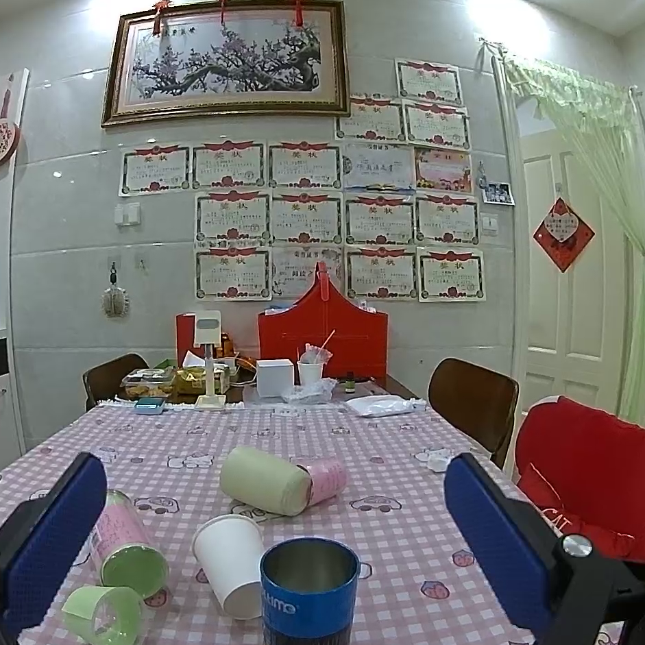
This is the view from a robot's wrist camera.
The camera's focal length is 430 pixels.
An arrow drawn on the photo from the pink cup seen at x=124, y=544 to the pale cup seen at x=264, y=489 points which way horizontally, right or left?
Right
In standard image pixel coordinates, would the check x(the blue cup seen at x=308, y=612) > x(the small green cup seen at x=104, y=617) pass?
Yes
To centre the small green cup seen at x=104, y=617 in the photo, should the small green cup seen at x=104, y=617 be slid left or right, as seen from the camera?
Right
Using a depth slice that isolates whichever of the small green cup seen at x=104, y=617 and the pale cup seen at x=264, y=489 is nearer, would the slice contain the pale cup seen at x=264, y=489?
No
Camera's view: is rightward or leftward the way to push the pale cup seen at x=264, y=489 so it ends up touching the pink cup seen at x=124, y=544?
Leftward
